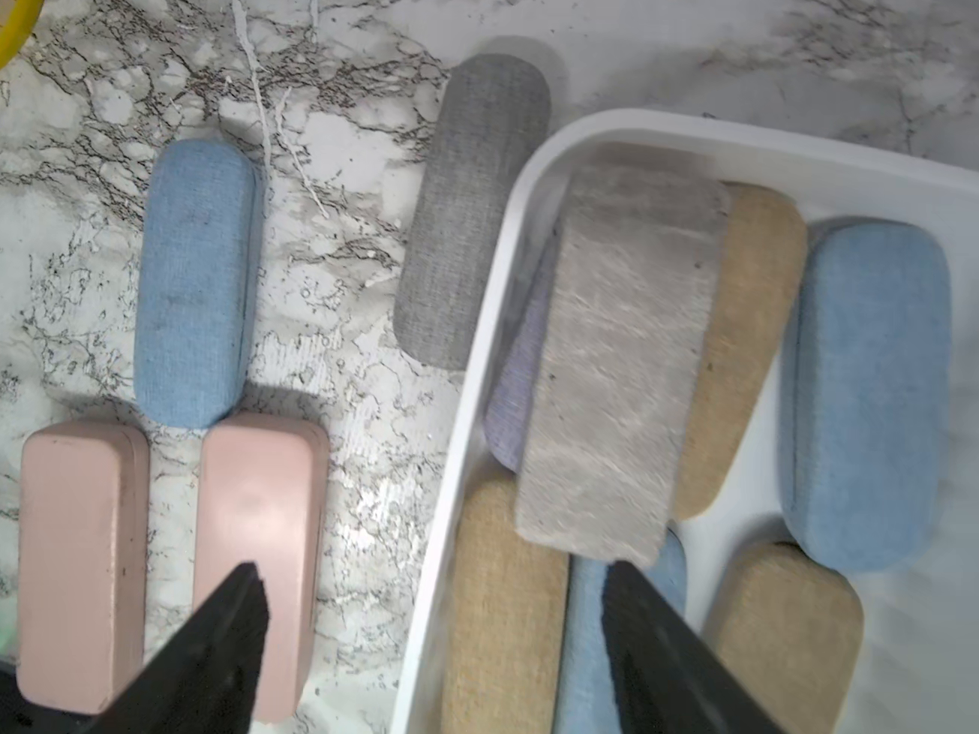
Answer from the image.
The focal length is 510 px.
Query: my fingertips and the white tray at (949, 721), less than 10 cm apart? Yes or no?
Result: No
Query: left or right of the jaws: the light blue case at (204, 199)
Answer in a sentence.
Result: From the hand's current position, the light blue case at (204, 199) is to the left.
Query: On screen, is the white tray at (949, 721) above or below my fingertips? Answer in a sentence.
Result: In the image, the white tray at (949, 721) is below the fingertips.
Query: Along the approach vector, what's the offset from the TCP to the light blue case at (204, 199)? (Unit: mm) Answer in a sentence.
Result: Projected onto the approach axis, the distance from the fingertips to the light blue case at (204, 199) comes to 220 mm.
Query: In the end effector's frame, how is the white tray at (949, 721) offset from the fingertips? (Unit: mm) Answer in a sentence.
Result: Go 223 mm to the right, 158 mm down and 63 mm forward.
